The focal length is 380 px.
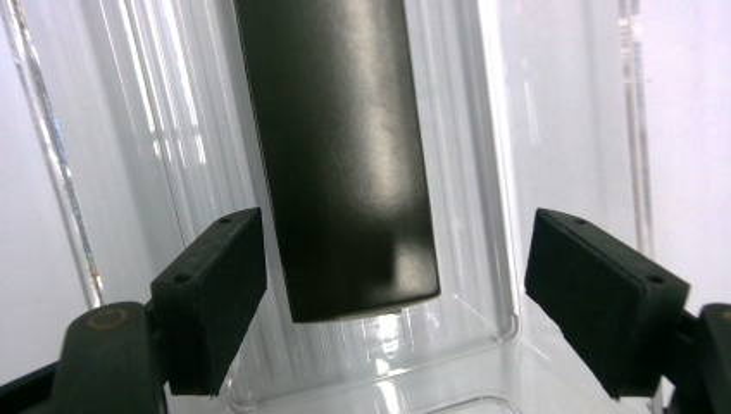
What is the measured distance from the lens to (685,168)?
0.681 feet

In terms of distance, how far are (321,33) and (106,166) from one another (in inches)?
4.30

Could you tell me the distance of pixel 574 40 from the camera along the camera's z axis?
18.6cm

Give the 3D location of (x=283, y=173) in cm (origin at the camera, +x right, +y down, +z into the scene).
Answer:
(-2.5, -1.0, 11.5)

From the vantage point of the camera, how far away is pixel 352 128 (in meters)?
0.114

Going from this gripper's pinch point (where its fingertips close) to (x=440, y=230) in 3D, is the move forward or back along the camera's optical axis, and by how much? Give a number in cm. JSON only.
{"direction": "forward", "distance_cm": 7.3}

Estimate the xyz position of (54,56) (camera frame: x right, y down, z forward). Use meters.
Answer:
(-0.122, -0.059, 0.146)

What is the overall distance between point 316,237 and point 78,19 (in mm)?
131

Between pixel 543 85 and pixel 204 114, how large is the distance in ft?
0.529

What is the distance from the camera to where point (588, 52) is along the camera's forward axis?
0.189 metres

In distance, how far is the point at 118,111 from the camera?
0.500 ft

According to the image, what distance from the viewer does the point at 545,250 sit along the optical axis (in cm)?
9.4

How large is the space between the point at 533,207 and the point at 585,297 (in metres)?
0.121

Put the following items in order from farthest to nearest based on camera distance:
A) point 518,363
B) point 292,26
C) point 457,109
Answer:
point 518,363
point 457,109
point 292,26

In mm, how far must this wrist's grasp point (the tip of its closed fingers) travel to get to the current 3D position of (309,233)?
27

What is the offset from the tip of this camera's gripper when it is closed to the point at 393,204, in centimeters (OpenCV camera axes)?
(0.0, -0.7, 0.6)

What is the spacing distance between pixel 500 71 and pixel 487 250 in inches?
3.49

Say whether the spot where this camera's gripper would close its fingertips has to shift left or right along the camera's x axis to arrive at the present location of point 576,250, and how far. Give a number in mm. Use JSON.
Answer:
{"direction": "right", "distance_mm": 38}

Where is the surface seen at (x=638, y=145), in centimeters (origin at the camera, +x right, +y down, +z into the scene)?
(14.8, -3.3, 20.0)

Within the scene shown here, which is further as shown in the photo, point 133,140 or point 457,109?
point 457,109

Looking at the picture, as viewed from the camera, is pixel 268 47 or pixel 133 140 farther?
pixel 133 140

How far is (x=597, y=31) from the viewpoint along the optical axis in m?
0.188

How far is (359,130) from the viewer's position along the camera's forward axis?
11.5 cm

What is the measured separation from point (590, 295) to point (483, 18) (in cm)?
14.6

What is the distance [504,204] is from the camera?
0.189m

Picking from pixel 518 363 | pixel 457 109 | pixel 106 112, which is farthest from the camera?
pixel 518 363

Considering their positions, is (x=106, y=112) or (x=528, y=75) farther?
(x=528, y=75)
